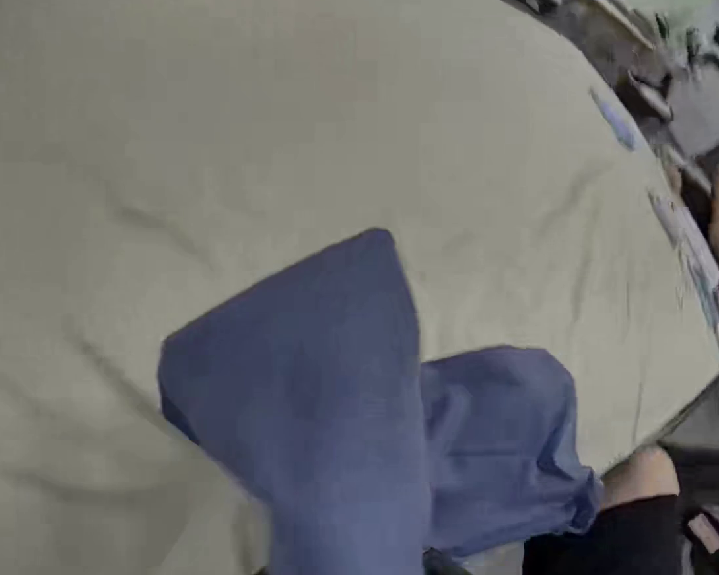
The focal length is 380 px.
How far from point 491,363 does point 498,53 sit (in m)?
0.682

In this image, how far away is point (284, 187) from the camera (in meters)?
0.313

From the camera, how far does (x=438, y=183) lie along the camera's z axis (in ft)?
1.263

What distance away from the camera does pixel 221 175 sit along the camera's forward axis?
29.6 cm

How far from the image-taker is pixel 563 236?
1.445 feet

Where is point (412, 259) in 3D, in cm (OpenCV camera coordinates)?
(4.6, -2.5, 32.8)

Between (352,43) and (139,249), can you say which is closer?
(139,249)

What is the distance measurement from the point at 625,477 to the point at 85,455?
0.602m

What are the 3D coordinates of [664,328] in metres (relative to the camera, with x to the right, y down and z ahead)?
(0.494, 0.042, 0.480)

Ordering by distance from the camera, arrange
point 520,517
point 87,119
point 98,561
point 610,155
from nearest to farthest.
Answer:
point 98,561 < point 520,517 < point 87,119 < point 610,155

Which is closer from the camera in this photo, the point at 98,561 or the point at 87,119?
the point at 98,561

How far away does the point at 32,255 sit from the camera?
0.698 ft

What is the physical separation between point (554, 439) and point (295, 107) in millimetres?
388

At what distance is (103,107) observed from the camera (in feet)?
0.937

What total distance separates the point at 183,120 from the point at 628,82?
4300mm

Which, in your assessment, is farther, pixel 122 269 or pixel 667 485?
pixel 667 485

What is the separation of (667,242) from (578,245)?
0.395 metres

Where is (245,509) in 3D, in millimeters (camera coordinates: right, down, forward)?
(-73, 137, 200)

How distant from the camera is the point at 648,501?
0.347m

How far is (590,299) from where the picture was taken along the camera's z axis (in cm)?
41.2

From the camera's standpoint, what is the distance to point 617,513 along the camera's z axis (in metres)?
0.359

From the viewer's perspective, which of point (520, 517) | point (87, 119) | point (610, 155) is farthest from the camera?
point (610, 155)

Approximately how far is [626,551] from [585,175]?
57.0cm
